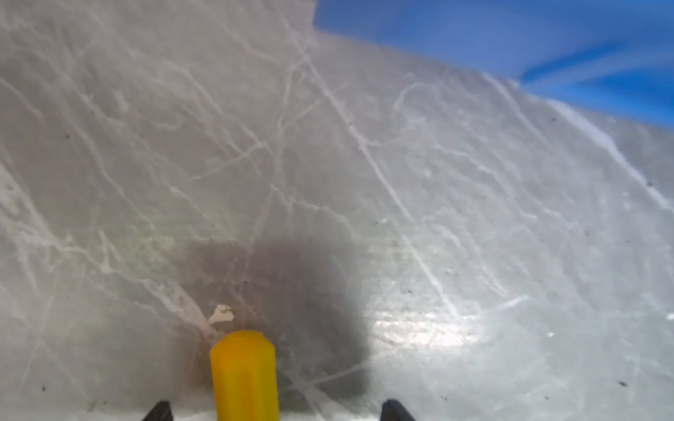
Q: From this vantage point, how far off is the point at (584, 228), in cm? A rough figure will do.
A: About 11 centimetres.
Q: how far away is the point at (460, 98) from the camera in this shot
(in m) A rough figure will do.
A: About 0.10 metres.
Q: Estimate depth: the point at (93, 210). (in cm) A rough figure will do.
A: About 8 centimetres.
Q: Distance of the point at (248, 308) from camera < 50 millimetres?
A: No.
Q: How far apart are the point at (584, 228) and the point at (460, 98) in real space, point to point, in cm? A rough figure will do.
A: About 5 centimetres.
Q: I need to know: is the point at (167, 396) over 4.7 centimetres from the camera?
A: Yes.
